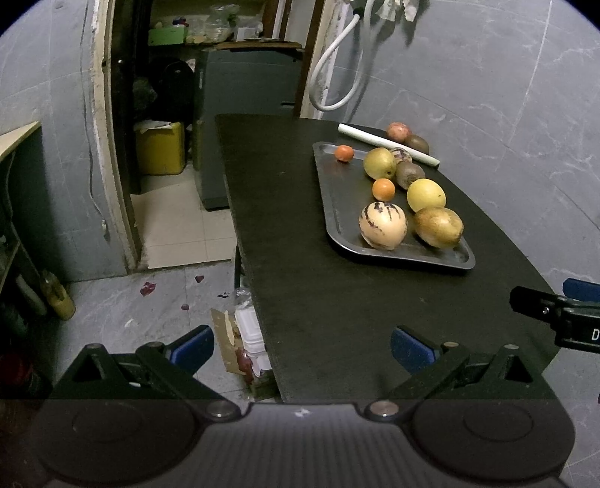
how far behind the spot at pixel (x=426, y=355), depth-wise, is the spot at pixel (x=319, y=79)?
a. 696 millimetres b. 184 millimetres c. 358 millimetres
a.
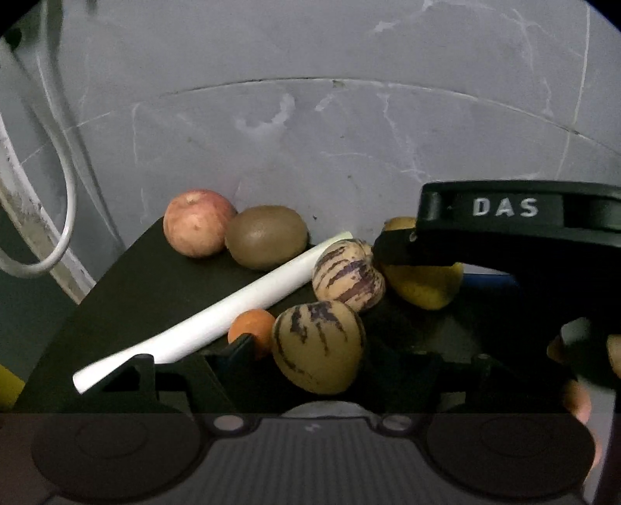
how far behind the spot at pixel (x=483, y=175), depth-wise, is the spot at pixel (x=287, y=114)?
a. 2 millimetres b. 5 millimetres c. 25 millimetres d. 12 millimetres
c.
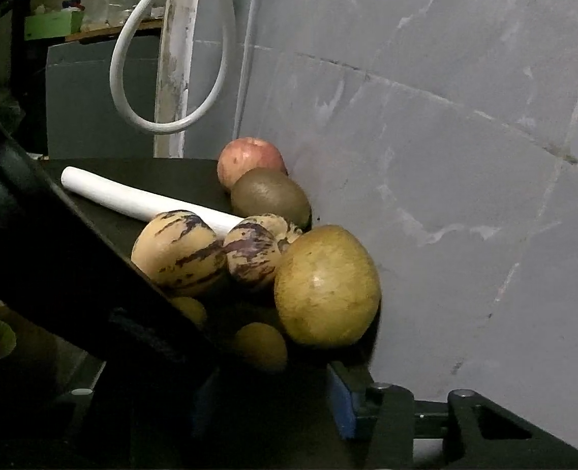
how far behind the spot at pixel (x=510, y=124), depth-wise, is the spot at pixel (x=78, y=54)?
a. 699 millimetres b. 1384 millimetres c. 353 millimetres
a.
